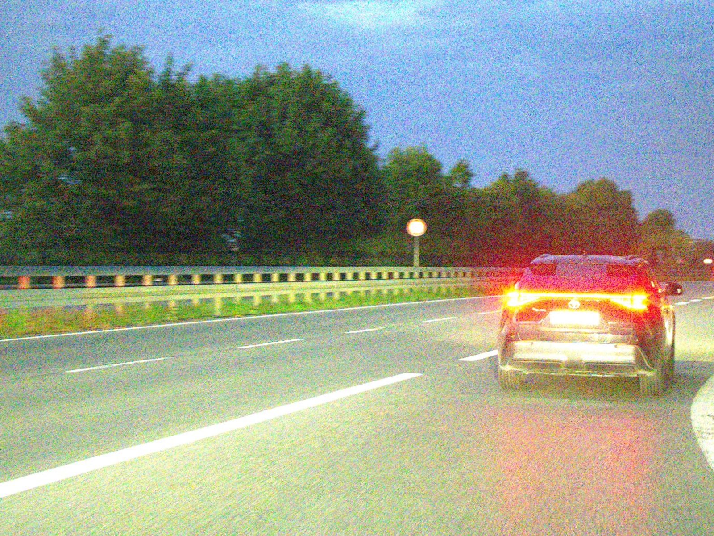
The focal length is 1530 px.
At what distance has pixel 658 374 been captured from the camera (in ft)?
53.6

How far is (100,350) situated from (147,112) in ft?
162

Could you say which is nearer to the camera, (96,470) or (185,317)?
(96,470)

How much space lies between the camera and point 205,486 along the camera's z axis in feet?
31.9

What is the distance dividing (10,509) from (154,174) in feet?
203

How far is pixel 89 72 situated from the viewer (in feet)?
231

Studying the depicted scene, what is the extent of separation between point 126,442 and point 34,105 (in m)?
63.4

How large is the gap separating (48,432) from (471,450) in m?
3.37

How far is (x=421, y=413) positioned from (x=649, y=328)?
3.02m

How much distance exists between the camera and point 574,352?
53.3 feet

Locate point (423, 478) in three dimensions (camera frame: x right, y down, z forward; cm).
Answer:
(45, 141, 1033)

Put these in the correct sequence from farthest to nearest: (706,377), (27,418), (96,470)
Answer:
(706,377)
(27,418)
(96,470)

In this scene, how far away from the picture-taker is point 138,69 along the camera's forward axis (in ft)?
238

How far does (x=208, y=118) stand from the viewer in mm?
75465

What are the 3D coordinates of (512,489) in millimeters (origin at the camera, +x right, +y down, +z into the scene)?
(1016, 1432, 9957)

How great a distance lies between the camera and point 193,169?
2842 inches

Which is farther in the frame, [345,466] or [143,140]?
[143,140]

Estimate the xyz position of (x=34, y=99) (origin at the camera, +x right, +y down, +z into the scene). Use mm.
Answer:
(-15310, -7915, 72397)

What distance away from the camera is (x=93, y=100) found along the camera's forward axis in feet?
233

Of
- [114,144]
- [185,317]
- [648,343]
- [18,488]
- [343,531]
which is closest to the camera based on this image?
[343,531]

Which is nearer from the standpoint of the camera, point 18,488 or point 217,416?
point 18,488

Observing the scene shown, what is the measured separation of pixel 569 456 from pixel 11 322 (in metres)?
15.8

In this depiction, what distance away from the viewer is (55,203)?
219 feet
